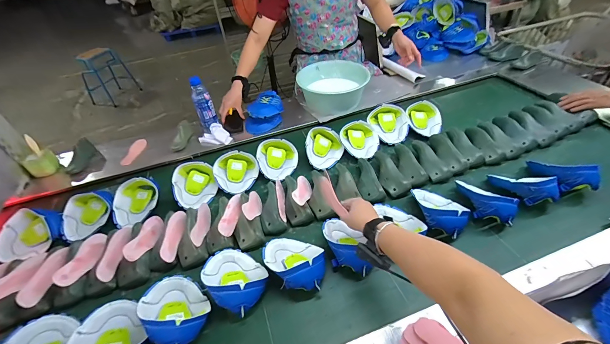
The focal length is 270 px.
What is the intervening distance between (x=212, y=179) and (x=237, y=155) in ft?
0.394

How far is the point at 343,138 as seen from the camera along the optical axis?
100.0 cm

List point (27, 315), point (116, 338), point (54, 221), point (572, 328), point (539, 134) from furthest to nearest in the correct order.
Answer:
1. point (539, 134)
2. point (54, 221)
3. point (27, 315)
4. point (116, 338)
5. point (572, 328)

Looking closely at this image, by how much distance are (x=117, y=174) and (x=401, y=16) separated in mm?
1606

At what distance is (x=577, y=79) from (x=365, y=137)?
1.113 m

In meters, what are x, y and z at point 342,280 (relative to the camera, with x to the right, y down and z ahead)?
(0.091, 0.262, 0.662)

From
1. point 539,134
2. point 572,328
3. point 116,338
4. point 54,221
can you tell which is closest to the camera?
point 572,328

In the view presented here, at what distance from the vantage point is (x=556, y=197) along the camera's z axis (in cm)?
75.2

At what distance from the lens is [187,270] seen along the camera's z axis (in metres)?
0.701

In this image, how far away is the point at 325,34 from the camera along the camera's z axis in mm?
1193

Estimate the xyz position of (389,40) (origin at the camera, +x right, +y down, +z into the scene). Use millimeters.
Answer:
(384, -597, 1251)

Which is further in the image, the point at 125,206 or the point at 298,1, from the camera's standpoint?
the point at 298,1

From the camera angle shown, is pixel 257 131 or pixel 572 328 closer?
pixel 572 328

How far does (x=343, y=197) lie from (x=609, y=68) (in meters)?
1.601

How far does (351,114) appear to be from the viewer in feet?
3.860

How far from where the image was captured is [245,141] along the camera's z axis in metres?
1.060

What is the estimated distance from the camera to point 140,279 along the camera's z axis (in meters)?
0.686

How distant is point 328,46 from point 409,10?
65.7 centimetres

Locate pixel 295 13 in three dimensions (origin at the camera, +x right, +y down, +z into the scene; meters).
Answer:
(-0.041, -0.665, 1.148)

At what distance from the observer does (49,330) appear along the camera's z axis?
1.998ft

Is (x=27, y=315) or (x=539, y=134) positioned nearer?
(x=27, y=315)

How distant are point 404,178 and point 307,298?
0.469m

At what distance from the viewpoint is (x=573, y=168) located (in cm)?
76.0
